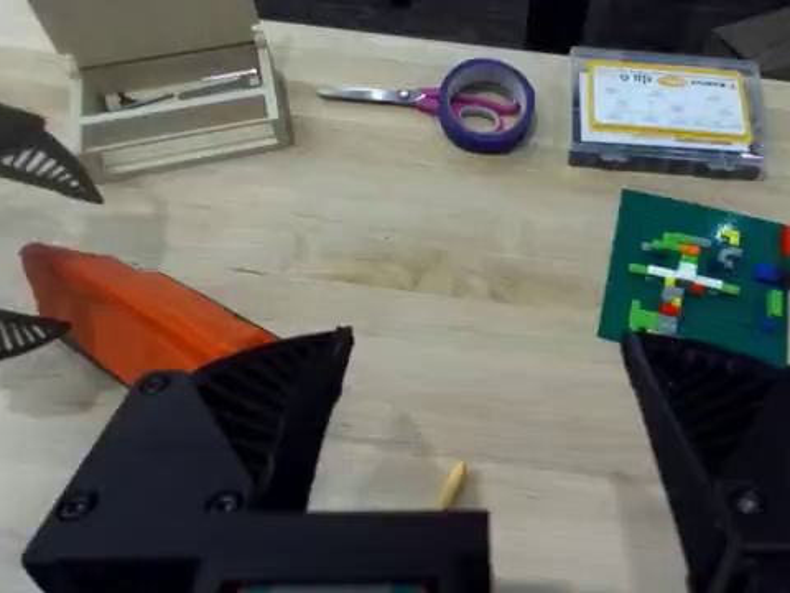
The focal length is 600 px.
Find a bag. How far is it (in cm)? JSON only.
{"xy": [144, 313], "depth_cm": 42.2}
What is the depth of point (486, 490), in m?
0.455
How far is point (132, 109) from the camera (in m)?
0.559
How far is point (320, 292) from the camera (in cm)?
52.6
